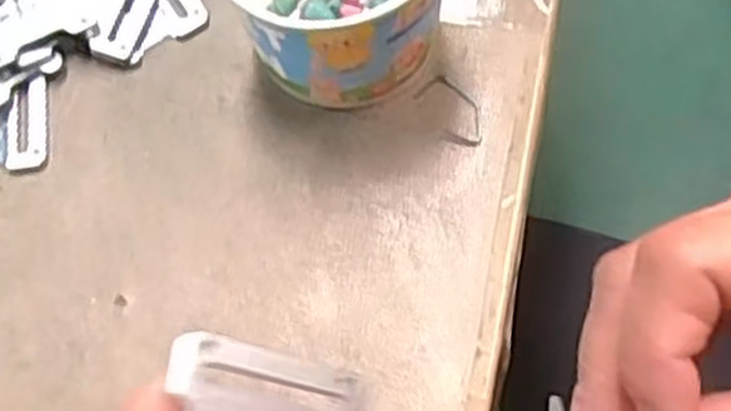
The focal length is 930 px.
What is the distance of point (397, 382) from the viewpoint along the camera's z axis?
1.144ft

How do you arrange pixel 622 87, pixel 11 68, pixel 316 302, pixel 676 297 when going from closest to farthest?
pixel 676 297 → pixel 316 302 → pixel 11 68 → pixel 622 87

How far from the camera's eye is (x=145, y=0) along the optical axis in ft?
1.372

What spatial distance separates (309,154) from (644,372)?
0.749 ft

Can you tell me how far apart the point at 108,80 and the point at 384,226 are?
138 mm

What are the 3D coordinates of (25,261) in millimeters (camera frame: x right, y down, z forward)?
(-137, 23, 379)

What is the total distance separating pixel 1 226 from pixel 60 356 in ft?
0.205

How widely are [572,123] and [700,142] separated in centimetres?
17.8

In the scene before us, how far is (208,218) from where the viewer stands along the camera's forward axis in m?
0.381

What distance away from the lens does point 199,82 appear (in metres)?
0.405

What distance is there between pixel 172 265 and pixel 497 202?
0.133 meters

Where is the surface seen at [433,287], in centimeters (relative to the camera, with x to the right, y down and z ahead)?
(2.7, 3.2, 36.3)

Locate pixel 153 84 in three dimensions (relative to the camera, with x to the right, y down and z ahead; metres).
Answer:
(-0.091, -0.052, 0.406)

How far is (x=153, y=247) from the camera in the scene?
377 millimetres

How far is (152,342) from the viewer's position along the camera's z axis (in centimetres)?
35.9

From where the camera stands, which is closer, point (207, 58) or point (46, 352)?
point (46, 352)

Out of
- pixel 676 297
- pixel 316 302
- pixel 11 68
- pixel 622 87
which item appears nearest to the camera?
pixel 676 297

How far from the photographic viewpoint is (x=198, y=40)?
0.413 metres

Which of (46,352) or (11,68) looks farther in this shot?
(11,68)

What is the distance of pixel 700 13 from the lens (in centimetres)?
134.5

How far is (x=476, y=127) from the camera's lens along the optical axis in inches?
15.24

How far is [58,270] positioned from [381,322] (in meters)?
0.132

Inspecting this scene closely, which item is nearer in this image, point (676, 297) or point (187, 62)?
point (676, 297)
